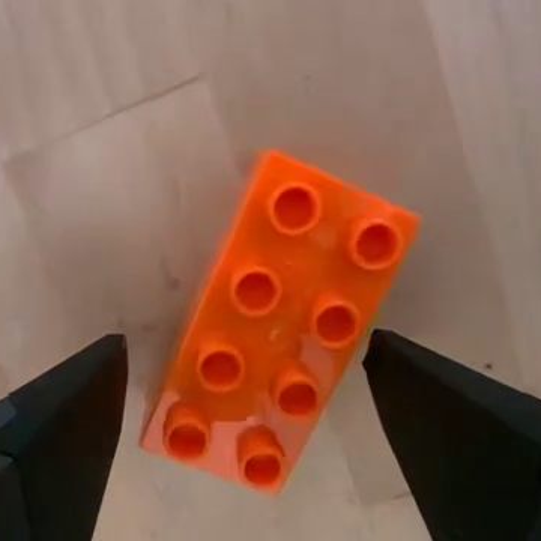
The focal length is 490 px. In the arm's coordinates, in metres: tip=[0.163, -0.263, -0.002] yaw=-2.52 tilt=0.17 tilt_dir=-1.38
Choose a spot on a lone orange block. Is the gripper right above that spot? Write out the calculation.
Lone orange block: at (280, 323)
Where the gripper would land: (247, 360)
Gap right in the picture ~ 0.004 m
Gap up in the picture ~ 0.013 m
Picture right, in the arm's axes = (cos(yaw), sin(yaw)) = (cos(-2.52), sin(-2.52)) = (-0.813, -0.582)
Picture up, in the arm's axes = (-sin(yaw), cos(yaw)) = (0.582, -0.813)
Move = gap right * picture right + gap up * picture up = 0.004 * (-0.813, -0.582) + 0.013 * (0.582, -0.813) = (0.004, -0.013) m
Target = tip + move = (0.163, -0.263) + (0.004, -0.013) = (0.167, -0.276) m
Length of the move = sqrt(0.004**2 + (-0.013)**2) = 0.014 m
Lined up (within 0.02 m)? 0.014 < 0.02, so yes
